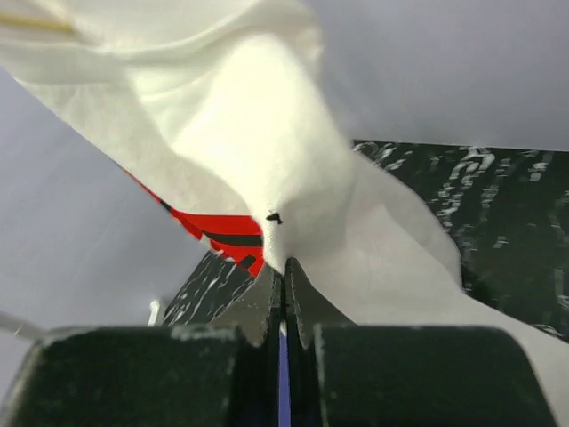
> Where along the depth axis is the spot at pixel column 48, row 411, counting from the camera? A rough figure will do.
1 inch
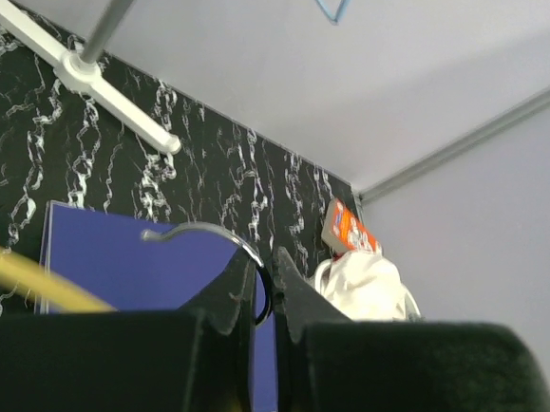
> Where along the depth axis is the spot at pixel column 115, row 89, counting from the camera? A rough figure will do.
23 inches
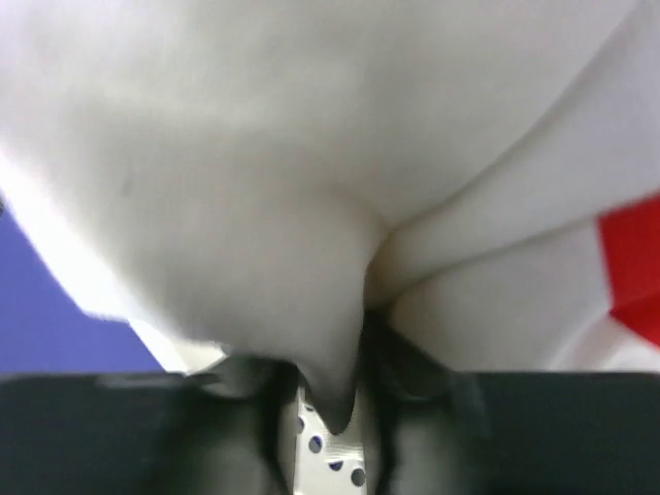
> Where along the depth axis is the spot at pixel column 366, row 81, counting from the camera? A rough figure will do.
4 inches
